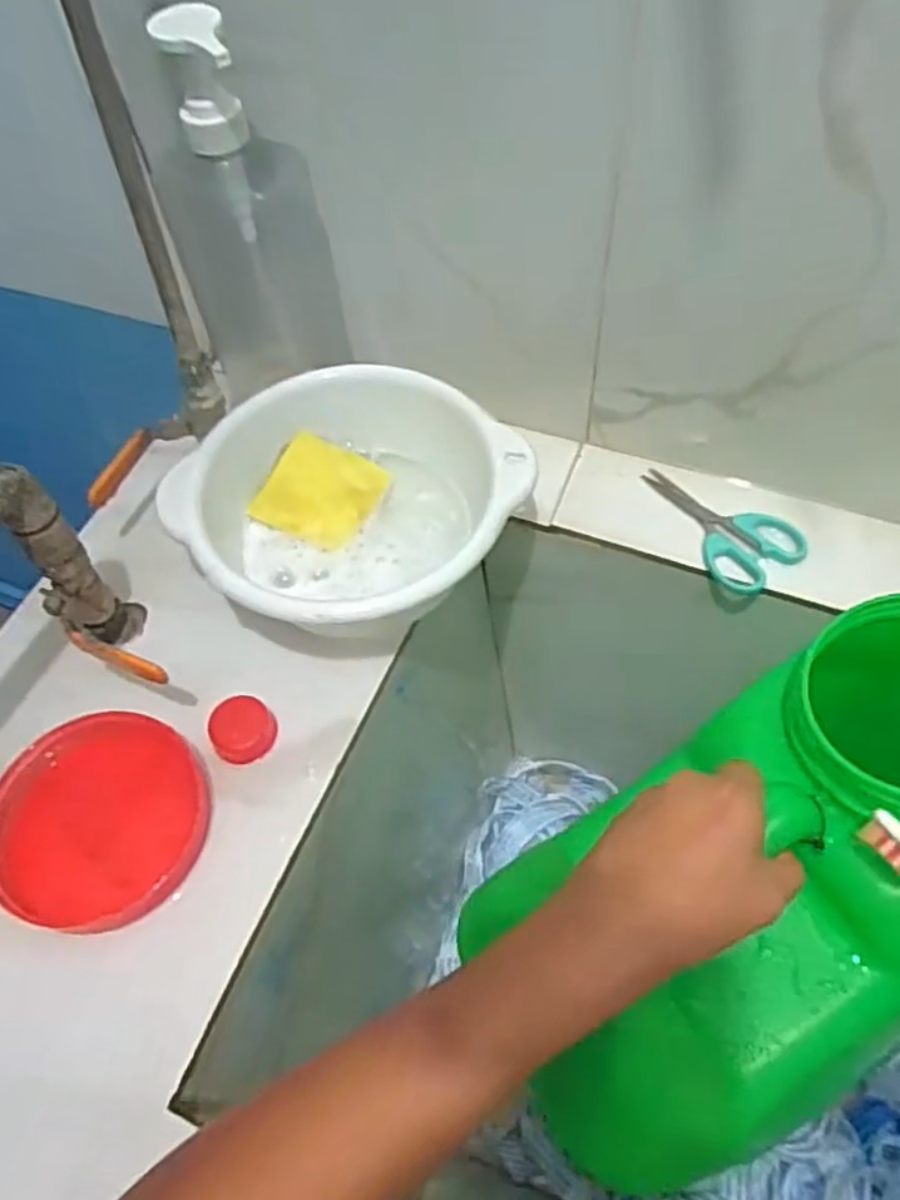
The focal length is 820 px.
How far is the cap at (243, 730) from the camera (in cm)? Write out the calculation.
Opposite edges: (207, 730), (278, 730)
Real size parallel to the image plane ≈ 4.4 cm
Size in pixels = 278 - 207 = 71 px
Distance from the camera = focal length · real size / size in pixels = 820 · 4.4 / 71 = 50.8 cm
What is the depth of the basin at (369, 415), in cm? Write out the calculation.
Opposite edges: (453, 388), (236, 605)
Real size parallel to the image plane ≈ 20.1 cm
Size in pixels = √((453 - 236)² + (605 - 388)²) = 307 px
Distance from the camera = focal length · real size / size in pixels = 820 · 20.1 / 307 = 53.7 cm
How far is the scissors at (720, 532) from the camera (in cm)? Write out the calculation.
Opposite edges: (642, 480), (807, 546)
Real size parallel to the image plane ≈ 12.5 cm
Size in pixels = √((807 - 642)² + (546 - 480)²) = 178 px
Distance from the camera = focal length · real size / size in pixels = 820 · 12.5 / 178 = 57.6 cm
